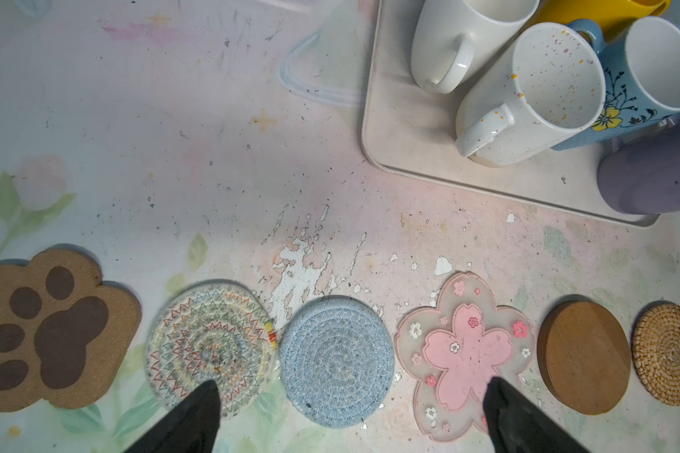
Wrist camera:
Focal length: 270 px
Input: How far from the camera would you say the paw coaster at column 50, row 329 is?
Output: Somewhere near 8.3 in.
Input: Identify whether the paw coaster is left or right of the gripper in the image.
Output: Hmm, left.
Input: How much farther forward along the gripper's axis is the striped woven round than the fingertips?
Output: 4.2 in ahead.
Input: Check whether the striped woven round lies right of the TCP. Write 1 for yes and 0 for no.
Output: 0
